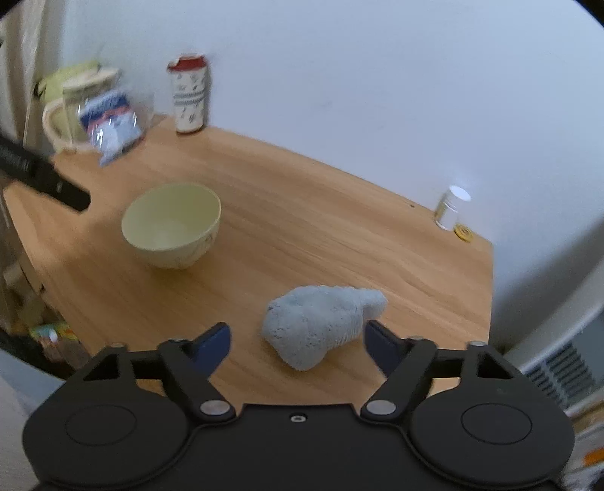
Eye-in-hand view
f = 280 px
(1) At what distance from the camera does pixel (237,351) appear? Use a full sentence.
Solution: In this image, the depth of pixel (237,351) is roughly 0.297 m.
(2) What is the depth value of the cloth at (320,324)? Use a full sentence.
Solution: The photo places the cloth at (320,324) at a depth of 0.256 m.
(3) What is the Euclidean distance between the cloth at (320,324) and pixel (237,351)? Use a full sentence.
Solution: Pixel (237,351) lies at a distance from the cloth at (320,324) of about 0.107 m.
